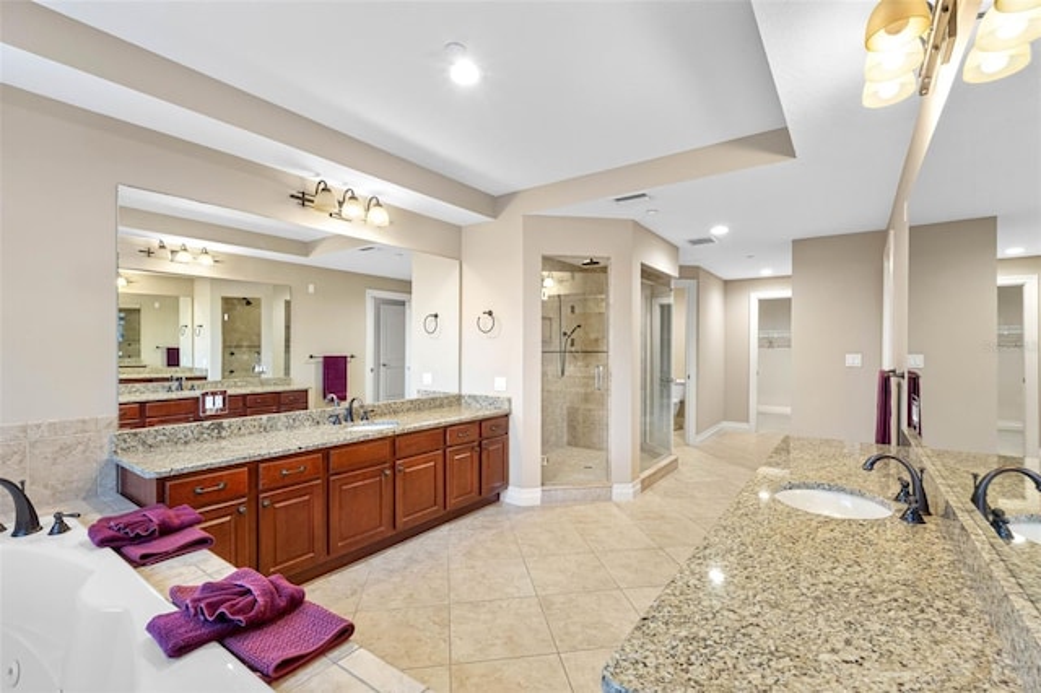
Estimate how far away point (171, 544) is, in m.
1.675
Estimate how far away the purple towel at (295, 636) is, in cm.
114.9
